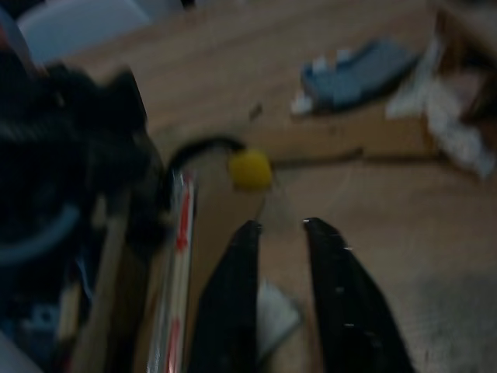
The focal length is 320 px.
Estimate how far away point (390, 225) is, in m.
0.186
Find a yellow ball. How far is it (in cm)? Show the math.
Position in the image: (249, 167)
Edge pixels: (228, 169), (270, 169)
Size in pixels = 270 − 228 = 42 px
True size ≈ 3.0 cm
Distance from the camera = focal length × true size ÷ size in pixels = 320 × 3.0 ÷ 42 = 22.9 cm
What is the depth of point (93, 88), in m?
0.170
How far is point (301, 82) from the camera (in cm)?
26.8
